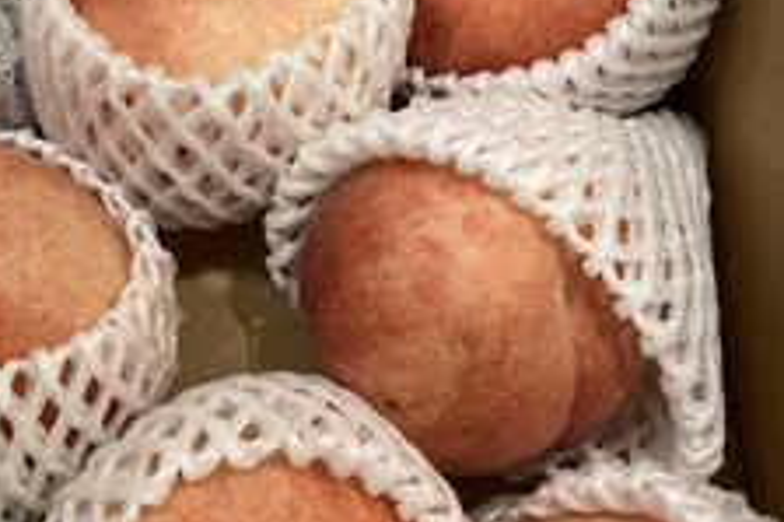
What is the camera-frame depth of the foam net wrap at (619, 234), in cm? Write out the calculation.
Edge pixels: (264, 214), (725, 424)
Actual span across the line of sight ≈ 12.9 cm
Span in pixels = √((725 − 264)² + (424 − 214)²) = 507 px
Focal length ≈ 1130 px
Distance = focal length × actual span ÷ span in pixels = 1130 × 12.9 ÷ 507 = 28.8 cm
